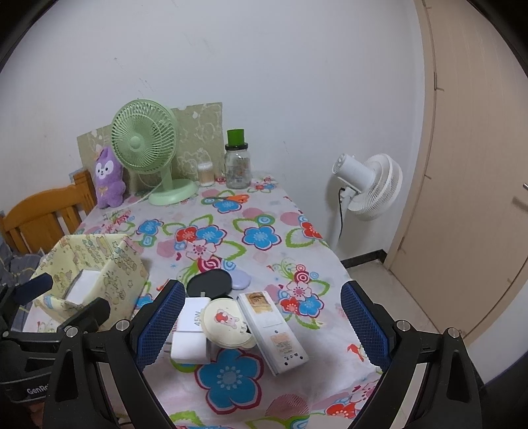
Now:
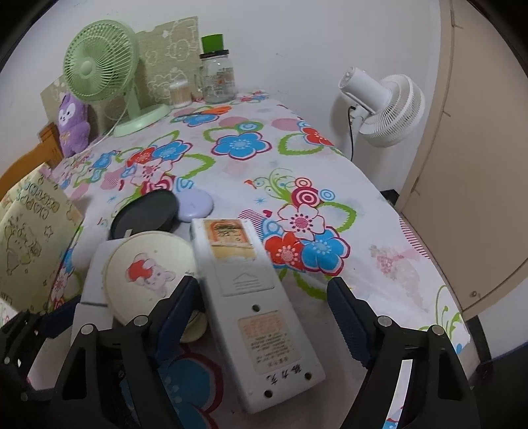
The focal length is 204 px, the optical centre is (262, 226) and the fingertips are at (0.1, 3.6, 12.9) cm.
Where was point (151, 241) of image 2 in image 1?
[223, 303]
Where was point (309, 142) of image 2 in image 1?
[305, 236]
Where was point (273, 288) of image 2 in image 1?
[282, 323]
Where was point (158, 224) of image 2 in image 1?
[222, 290]
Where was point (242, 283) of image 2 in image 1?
[269, 322]
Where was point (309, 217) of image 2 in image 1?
[303, 288]
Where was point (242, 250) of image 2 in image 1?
[266, 307]
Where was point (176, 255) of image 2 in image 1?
[238, 308]
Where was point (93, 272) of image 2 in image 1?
[184, 315]
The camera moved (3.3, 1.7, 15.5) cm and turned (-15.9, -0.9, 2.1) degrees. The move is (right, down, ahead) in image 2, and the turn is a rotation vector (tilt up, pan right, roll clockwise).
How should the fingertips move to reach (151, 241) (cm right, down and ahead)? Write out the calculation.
Match in image 1: (223, 303)
Lens distortion: too large to triangulate
Depth ≈ 12.7 cm
Right of the camera ≈ -7.8 cm
Down from the camera ≈ 1.1 cm
From the fingertips = (right, down, depth) − fingertips = (-7.8, 1.1, 12.7) − (0.1, 3.6, 12.9) = (-7.9, -2.5, -0.2) cm
Is that point where the fingertips would close? no
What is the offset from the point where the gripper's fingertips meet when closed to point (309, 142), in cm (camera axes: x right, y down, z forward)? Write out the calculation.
Match in image 1: (305, 236)
Lens distortion: too large to triangulate
Depth ≈ 26.1 cm
Right of the camera ≈ 6.5 cm
Down from the camera ≈ -11.6 cm
From the fingertips = (right, down, depth) − fingertips = (6.5, -11.6, 26.1) − (0.1, 3.6, 12.9) = (6.4, -15.2, 13.2) cm
Is that point where the fingertips would close? no
